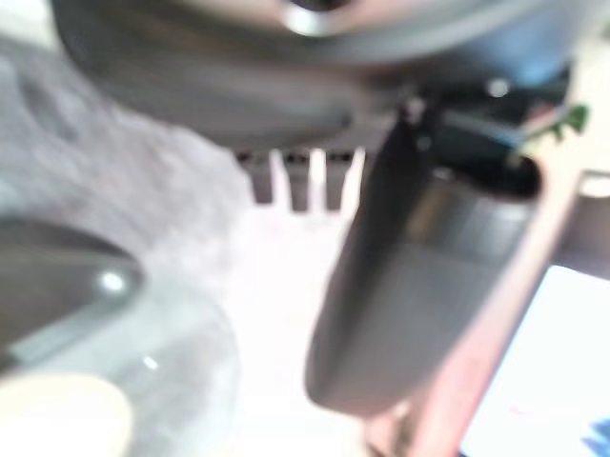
point column 463, row 190 further than 0.85 in from cam
Yes
From this vantage point, how far off is point column 420, row 242? Use inches. Reply in plain English.
2 in or so.
Please tell me the depth of point column 194, row 121 as seen from the camera. Use inches. Reply in plain English.
I'd estimate 3 in.
